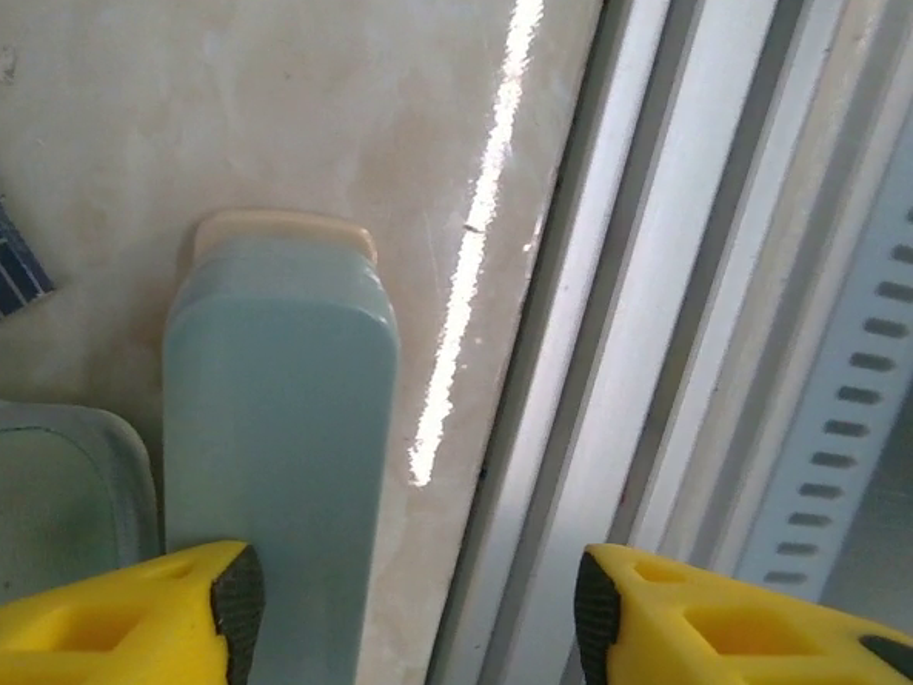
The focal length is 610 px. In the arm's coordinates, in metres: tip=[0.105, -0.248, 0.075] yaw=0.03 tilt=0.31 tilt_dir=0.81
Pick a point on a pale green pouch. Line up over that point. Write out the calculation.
Pale green pouch: pixel (20, 502)
Spot straight below the gripper: (356, 424)
Error right in the image ~ -0.079 m
Error up in the image ~ -0.012 m
Image right, in the arm's axes = (cos(yaw), sin(yaw)) = (cos(0.03), sin(0.03)) = (1.000, 0.030)
Image up, in the arm's axes = (-sin(yaw), cos(yaw)) = (-0.030, 1.000)
Move = error right * image right + error up * image up = -0.079 * (1.000, 0.030) + (-0.012) * (-0.030, 1.000) = (-0.079, -0.014) m
New position = tip + move = (0.105, -0.248) + (-0.079, -0.014) = (0.026, -0.262) m
Length of the move = sqrt((-0.079)**2 + (-0.014)**2) = 0.080 m
Lined up to begin with (within 0.02 m)? 0.080 >= 0.02, so no
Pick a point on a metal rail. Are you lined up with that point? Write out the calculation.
Metal rail: pixel (652, 364)
Spot straight below the gripper: (356, 424)
Error right in the image ~ 0.084 m
Error up in the image ~ 0.012 m
Image right, in the arm's axes = (cos(yaw), sin(yaw)) = (cos(0.03), sin(0.03)) = (1.000, 0.030)
Image up, in the arm's axes = (-sin(yaw), cos(yaw)) = (-0.030, 1.000)
Move = error right * image right + error up * image up = 0.084 * (1.000, 0.030) + 0.012 * (-0.030, 1.000) = (0.084, 0.015) m
New position = tip + move = (0.105, -0.248) + (0.084, 0.015) = (0.189, -0.233) m
Length of the move = sqrt(0.084**2 + 0.015**2) = 0.085 m
Lined up (within 0.02 m)? 0.085 >= 0.02, so no
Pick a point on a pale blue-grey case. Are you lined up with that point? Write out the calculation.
Pale blue-grey case: pixel (284, 441)
Spot straight below the gripper: (356, 424)
Error right in the image ~ -0.019 m
Error up in the image ~ 0.022 m (measured in the arm's xy plane; from this camera angle, the point appears below the landing spot)
Image right, in the arm's axes = (cos(yaw), sin(yaw)) = (cos(0.03), sin(0.03)) = (1.000, 0.030)
Image up, in the arm's axes = (-sin(yaw), cos(yaw)) = (-0.030, 1.000)
Move = error right * image right + error up * image up = -0.019 * (1.000, 0.030) + 0.022 * (-0.030, 1.000) = (-0.020, 0.021) m
New position = tip + move = (0.105, -0.248) + (-0.020, 0.021) = (0.085, -0.227) m
Length of the move = sqrt((-0.020)**2 + 0.021**2) = 0.029 m
Lined up (within 0.02 m)? 0.029 >= 0.02, so no
